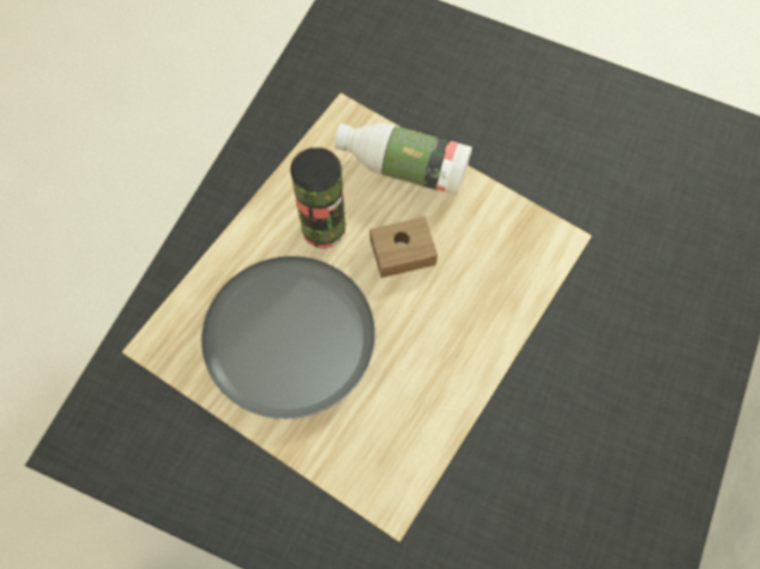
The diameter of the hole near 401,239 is 19 mm.
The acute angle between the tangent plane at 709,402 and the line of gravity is 90°.
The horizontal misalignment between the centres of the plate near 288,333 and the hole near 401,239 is 169 mm.
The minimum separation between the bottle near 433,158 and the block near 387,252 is 40 mm.
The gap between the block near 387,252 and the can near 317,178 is 29 mm.
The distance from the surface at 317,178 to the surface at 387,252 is 132 mm.
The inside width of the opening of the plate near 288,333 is 189 mm.
